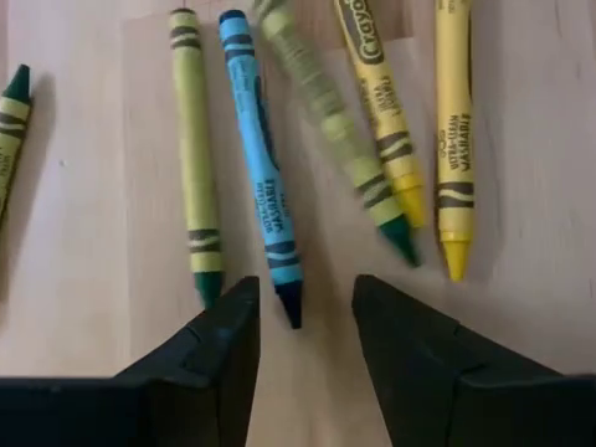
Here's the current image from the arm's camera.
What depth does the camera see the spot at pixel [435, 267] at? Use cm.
10.2 cm

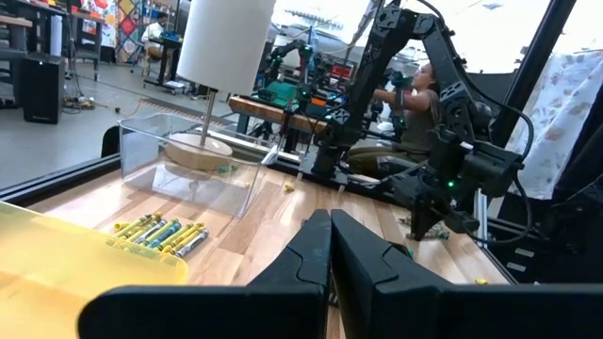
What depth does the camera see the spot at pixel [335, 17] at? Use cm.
469.0 cm

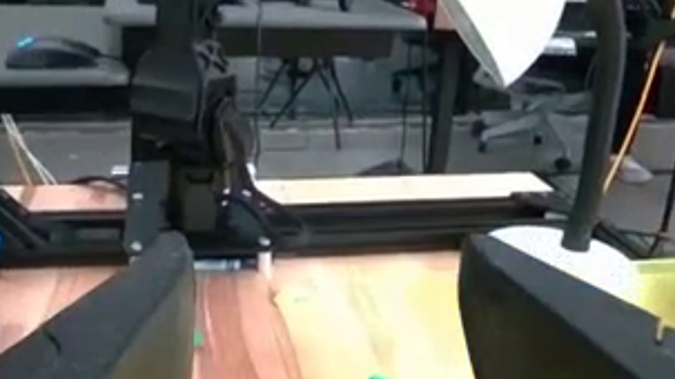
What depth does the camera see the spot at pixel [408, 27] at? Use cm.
104.4 cm

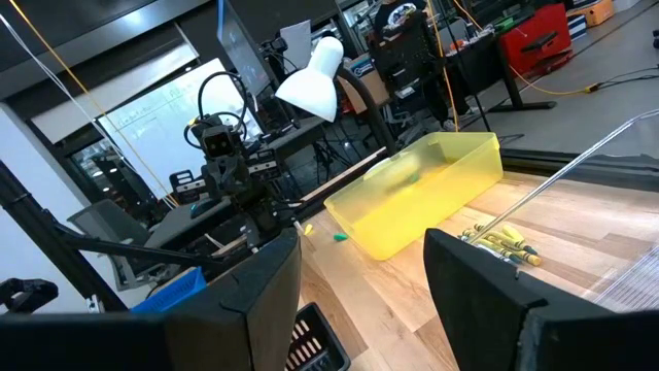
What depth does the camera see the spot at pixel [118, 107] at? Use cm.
294.0 cm

